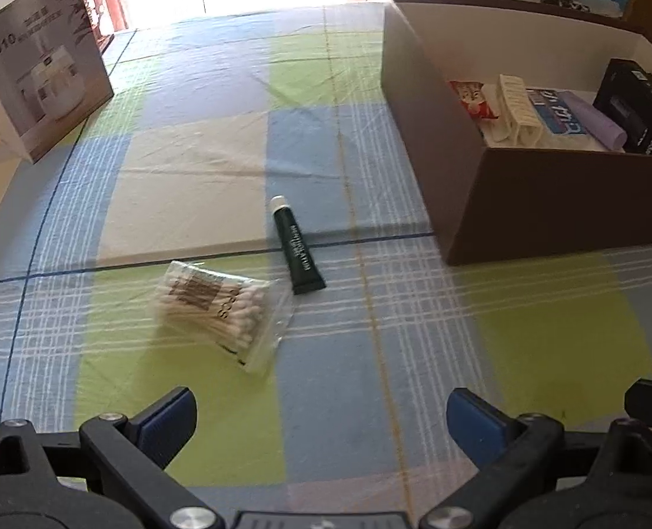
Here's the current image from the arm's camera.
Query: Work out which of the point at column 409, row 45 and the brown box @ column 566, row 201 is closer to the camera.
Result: That would be the brown box @ column 566, row 201.
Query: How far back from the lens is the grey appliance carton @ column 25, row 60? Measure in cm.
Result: The camera is 32.5 cm from the grey appliance carton @ column 25, row 60.
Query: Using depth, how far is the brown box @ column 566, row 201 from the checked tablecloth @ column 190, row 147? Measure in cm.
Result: Estimated: 33.4 cm.
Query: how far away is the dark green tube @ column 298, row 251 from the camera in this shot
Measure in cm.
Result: Somewhere near 32.3 cm.
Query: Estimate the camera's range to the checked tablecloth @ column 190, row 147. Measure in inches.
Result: Roughly 15.9 in from the viewpoint.
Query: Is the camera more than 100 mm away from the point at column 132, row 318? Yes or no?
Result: Yes.
